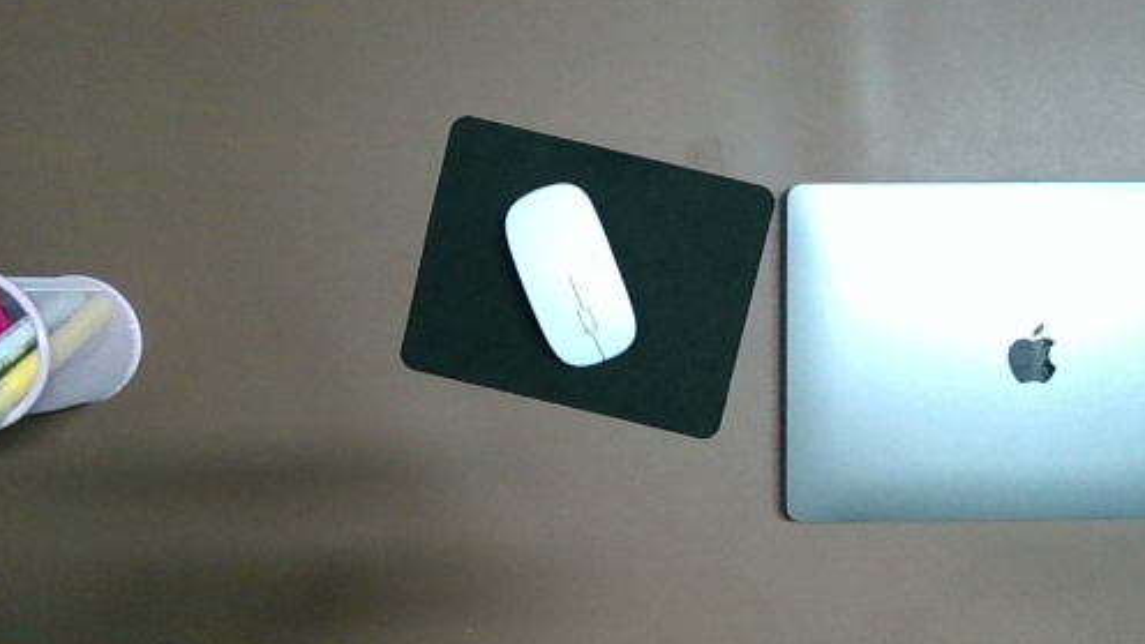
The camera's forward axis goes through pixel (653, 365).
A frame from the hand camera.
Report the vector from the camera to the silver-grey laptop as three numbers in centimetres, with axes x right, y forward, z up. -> (22.2, 55.2, 1.0)
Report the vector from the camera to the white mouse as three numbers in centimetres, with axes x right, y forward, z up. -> (-4.9, 53.5, 5.1)
